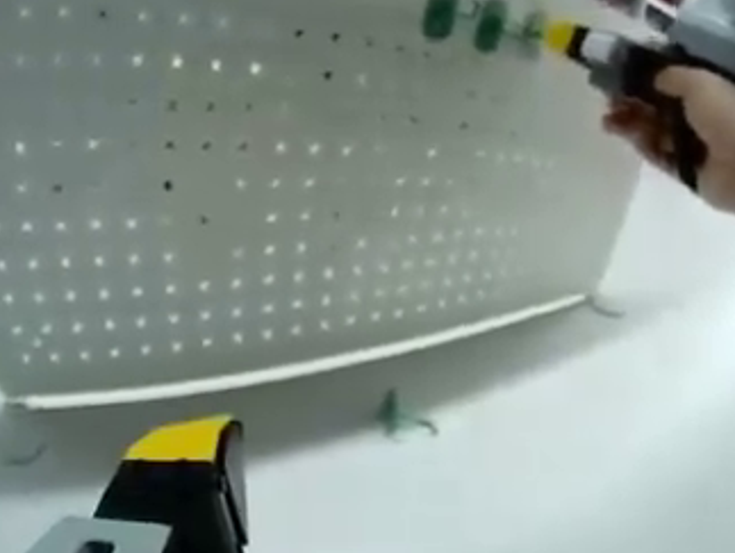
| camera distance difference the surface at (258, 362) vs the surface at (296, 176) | 72 mm |
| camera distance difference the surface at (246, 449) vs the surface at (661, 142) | 68 mm |
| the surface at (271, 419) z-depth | 381 mm |
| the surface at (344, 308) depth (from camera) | 421 mm |
